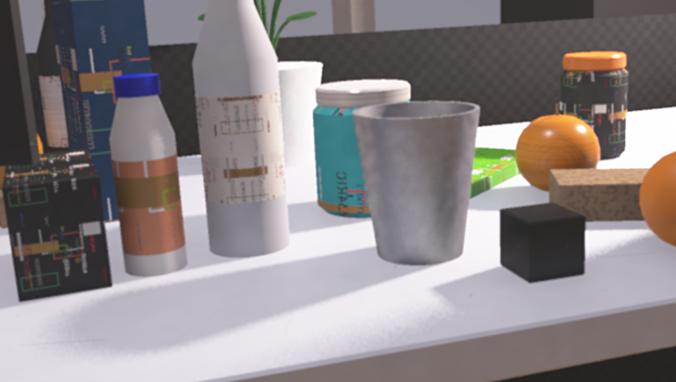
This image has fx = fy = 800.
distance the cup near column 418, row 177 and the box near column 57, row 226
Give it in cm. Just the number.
23.1
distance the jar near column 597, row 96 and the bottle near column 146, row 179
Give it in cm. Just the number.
49.4
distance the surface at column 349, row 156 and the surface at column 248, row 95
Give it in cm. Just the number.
12.5
